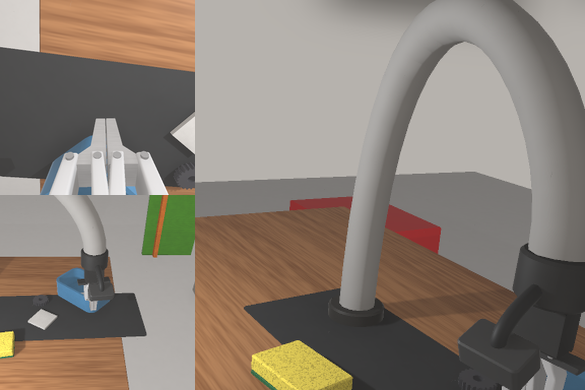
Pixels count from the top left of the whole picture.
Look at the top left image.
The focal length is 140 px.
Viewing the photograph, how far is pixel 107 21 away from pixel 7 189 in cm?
188.9

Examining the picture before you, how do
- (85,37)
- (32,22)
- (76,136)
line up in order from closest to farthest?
(85,37) → (76,136) → (32,22)

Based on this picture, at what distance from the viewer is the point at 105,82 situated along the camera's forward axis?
0.178 metres

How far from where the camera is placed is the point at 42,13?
15.2 centimetres

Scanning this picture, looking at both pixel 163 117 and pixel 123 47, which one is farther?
pixel 163 117

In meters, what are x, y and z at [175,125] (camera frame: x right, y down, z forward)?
(0.117, 0.041, 0.199)

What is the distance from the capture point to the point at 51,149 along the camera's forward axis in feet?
0.715

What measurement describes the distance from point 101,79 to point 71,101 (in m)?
0.051

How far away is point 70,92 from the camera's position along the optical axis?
0.601ft

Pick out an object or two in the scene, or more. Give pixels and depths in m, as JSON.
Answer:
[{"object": "gear", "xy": [188, 172], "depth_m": 0.218}]

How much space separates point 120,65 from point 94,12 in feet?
0.213

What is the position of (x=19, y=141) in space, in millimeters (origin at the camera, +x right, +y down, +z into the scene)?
(-117, 65, 213)

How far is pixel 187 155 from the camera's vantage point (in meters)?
0.220

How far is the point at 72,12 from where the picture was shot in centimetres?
15.1

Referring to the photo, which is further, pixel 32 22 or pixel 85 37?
pixel 32 22

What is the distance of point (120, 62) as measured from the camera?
0.169 meters

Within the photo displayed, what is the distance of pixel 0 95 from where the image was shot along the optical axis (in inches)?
7.35

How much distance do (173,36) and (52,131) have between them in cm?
20.3
